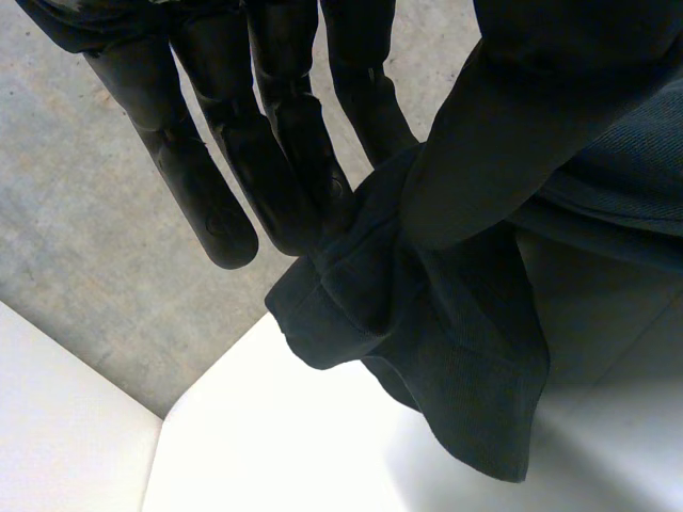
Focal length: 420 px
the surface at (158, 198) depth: 651 millimeters.
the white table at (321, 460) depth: 399 millimeters.
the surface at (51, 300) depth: 635 millimeters.
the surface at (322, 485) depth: 376 millimeters.
